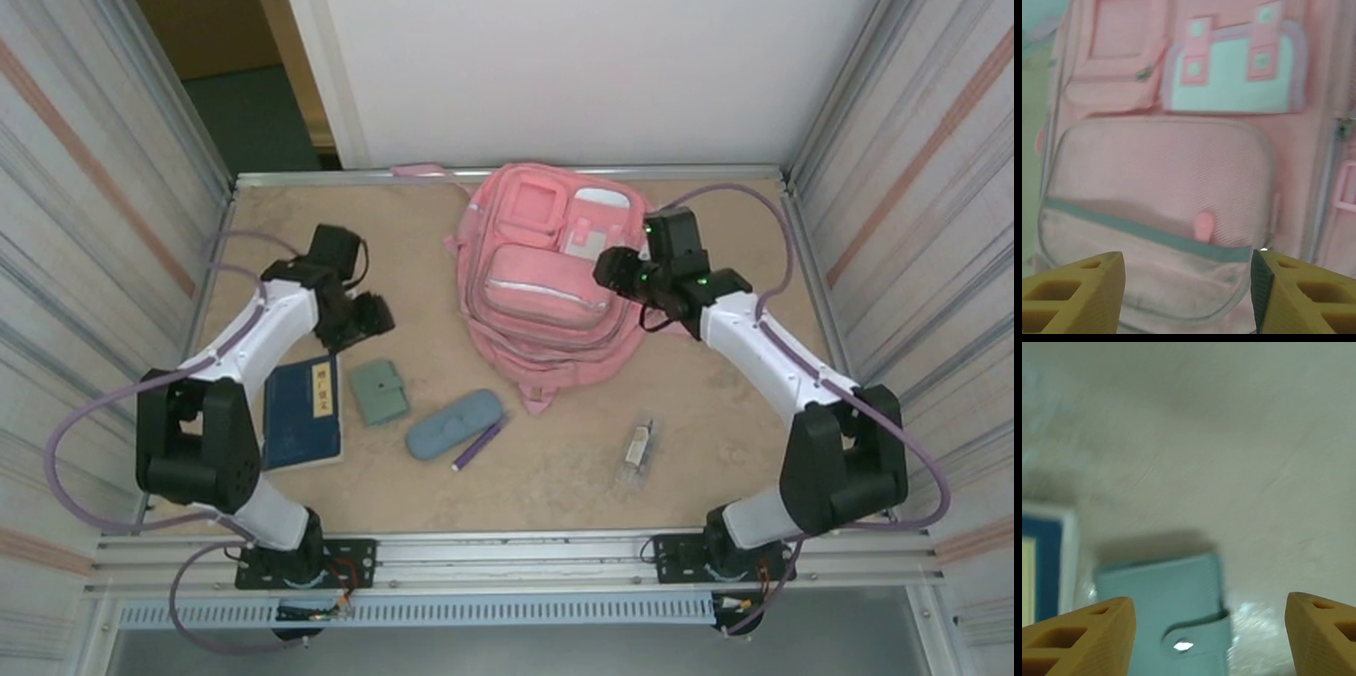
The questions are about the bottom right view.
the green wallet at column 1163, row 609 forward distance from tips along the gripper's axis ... 4.9 centimeters
